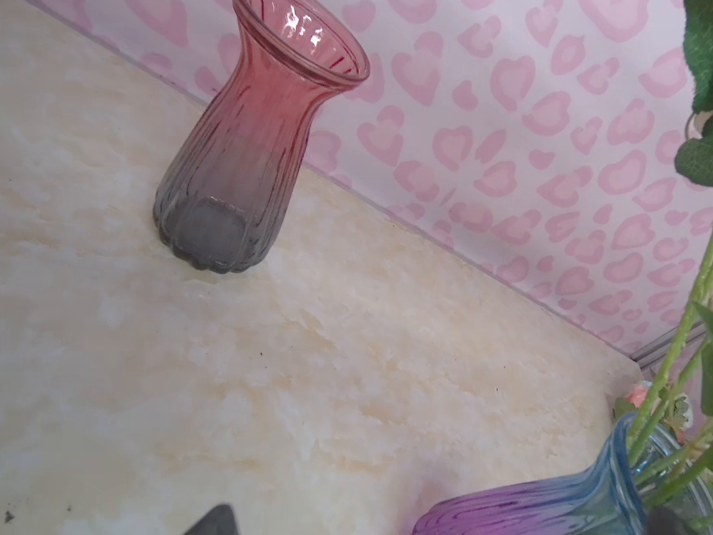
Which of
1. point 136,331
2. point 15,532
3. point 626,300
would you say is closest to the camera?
point 15,532

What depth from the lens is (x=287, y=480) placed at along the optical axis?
34.6 cm

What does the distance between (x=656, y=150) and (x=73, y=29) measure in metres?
0.74

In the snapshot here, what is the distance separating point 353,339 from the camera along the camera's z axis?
46.3 centimetres

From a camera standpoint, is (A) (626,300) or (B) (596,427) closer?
(B) (596,427)

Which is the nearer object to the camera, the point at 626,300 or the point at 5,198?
the point at 5,198

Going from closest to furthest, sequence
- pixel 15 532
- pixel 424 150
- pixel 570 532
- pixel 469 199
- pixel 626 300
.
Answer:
pixel 570 532
pixel 15 532
pixel 424 150
pixel 469 199
pixel 626 300

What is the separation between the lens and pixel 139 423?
0.33 metres

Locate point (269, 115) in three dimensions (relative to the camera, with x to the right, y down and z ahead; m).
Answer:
(-0.058, -0.100, 0.328)

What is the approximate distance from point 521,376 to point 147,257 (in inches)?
18.46

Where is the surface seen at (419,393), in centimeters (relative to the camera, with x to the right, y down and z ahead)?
(7.1, 13.0, 46.6)

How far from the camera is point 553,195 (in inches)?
24.67

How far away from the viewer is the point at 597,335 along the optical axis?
0.83m

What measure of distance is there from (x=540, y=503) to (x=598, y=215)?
51.8cm

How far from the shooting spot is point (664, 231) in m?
0.65

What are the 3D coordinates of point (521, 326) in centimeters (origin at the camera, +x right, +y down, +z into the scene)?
(26.7, 9.0, 65.7)

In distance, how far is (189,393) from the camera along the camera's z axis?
353mm

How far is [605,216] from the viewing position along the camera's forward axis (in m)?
0.64

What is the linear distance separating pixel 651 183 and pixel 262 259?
1.881ft

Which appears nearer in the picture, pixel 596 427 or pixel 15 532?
pixel 15 532

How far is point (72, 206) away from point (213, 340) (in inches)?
5.88

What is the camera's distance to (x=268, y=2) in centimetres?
32.8

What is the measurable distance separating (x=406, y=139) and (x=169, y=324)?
37.2cm
